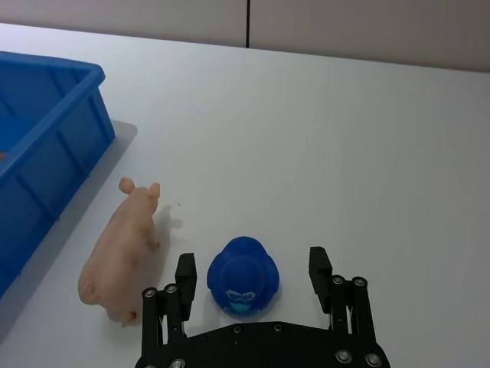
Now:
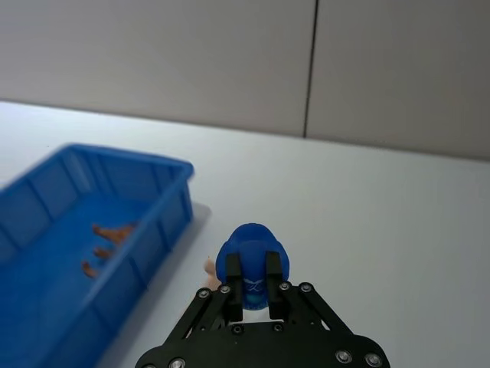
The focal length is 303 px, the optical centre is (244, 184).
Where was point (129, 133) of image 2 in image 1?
[32, 45]
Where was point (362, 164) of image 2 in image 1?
[309, 74]
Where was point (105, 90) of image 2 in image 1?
out of view
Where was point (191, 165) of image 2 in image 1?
[99, 67]
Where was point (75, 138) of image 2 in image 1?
out of view
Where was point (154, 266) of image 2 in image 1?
[64, 192]
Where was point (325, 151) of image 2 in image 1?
[269, 62]
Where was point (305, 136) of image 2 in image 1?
[247, 46]
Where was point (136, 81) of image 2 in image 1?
out of view
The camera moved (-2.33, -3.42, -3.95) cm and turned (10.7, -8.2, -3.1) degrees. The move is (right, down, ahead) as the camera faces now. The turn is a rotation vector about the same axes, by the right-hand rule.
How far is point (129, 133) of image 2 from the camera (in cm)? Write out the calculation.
Same point in image 1: (32, 45)
Lens distortion: small
Without the rotation = (32, 45) rotated by (-10.7, 8.2, 3.1) degrees = (107, 108)
Parallax in y = 108 - 133 = -25 px
Pixels from centre = 108 - 184 = -76 px
Depth = (focal length * move down - pixels from centre * move ahead) / parallax = (303 * (-3.42) - (-76) * (-3.95)) / (-25) = (-1036.26 - 300.2) / (-25) = -1336.46 / (-25) = 53.5 cm
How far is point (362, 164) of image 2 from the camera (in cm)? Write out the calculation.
Same point in image 1: (309, 74)
Lens distortion: small
Without the rotation = (309, 74) rotated by (-10.7, 8.2, 3.1) degrees = (356, 136)
Parallax in y = 136 - 164 = -28 px
Pixels from centre = 136 - 184 = -48 px
Depth = (focal length * move down - pixels from centre * move ahead) / parallax = (303 * (-3.42) - (-48) * (-3.95)) / (-28) = (-1036.26 - 189.6) / (-28) = -1225.86 / (-28) = 43.8 cm
